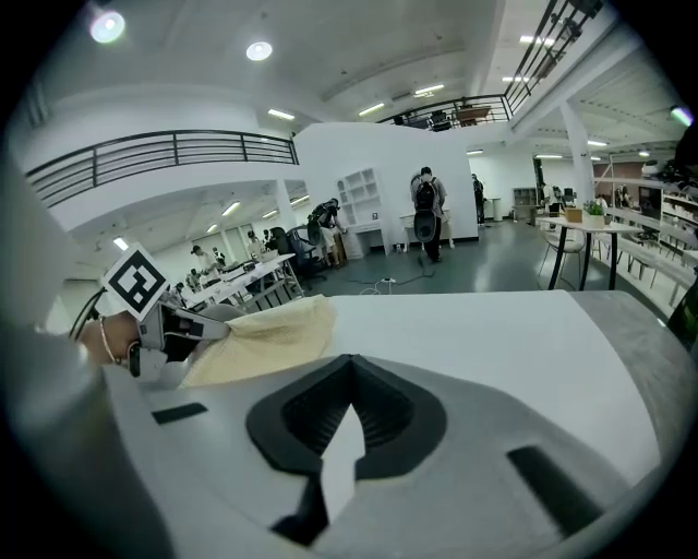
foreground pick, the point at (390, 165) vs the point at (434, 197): The point at (434, 197)
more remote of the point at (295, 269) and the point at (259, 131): The point at (259, 131)
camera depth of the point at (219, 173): 2.42 m
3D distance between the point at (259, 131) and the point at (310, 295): 4.62 m
